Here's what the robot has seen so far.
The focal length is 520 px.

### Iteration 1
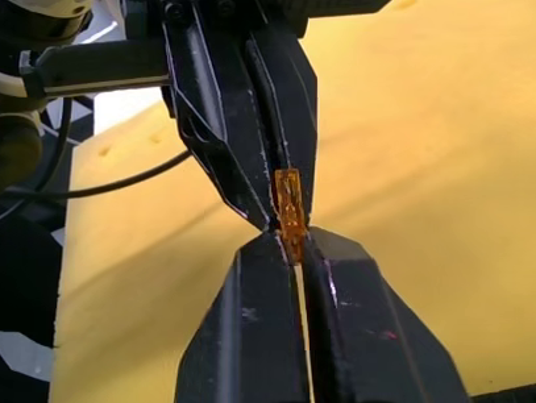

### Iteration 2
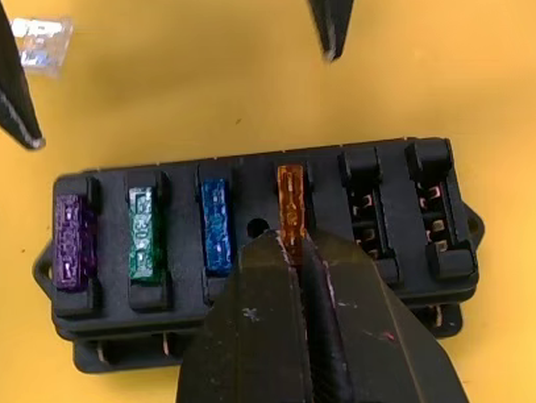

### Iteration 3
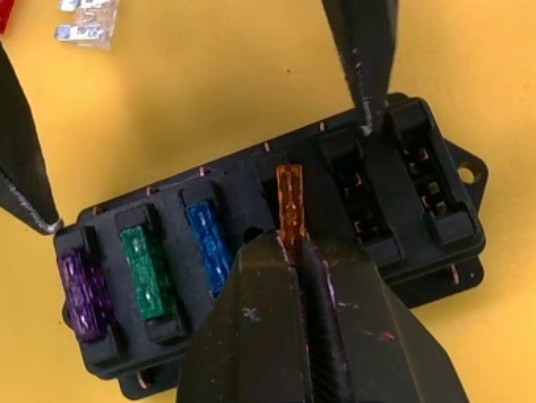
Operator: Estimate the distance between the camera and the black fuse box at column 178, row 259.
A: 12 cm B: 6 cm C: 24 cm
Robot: A: 12 cm
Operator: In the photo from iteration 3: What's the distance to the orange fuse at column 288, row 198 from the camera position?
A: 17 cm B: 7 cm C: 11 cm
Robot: C: 11 cm
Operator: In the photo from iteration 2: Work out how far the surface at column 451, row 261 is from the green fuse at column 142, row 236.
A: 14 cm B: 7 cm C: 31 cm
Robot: B: 7 cm
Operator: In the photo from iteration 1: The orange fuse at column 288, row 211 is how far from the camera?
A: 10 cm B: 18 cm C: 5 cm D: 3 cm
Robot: A: 10 cm
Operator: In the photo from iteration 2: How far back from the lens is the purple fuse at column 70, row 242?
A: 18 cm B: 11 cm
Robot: B: 11 cm
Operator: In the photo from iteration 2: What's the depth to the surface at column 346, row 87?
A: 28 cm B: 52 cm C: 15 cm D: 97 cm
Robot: C: 15 cm
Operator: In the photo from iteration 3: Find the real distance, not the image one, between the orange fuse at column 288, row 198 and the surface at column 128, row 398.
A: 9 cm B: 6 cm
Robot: B: 6 cm
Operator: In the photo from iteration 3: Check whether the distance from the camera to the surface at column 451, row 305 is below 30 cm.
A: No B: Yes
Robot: B: Yes
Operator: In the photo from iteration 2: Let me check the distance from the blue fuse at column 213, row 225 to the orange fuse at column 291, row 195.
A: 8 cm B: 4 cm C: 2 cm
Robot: C: 2 cm
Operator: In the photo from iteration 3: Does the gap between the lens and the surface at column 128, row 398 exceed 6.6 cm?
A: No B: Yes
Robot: B: Yes
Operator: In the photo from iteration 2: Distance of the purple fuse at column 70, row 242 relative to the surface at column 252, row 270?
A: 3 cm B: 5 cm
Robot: B: 5 cm
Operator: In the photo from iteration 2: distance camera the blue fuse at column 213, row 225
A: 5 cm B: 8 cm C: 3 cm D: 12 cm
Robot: D: 12 cm
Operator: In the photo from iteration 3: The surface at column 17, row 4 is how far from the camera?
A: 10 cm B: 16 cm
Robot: B: 16 cm
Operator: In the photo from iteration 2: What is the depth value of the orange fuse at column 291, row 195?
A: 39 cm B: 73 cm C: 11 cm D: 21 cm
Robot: C: 11 cm
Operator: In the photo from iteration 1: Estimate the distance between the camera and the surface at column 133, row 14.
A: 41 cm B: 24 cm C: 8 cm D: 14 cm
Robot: D: 14 cm
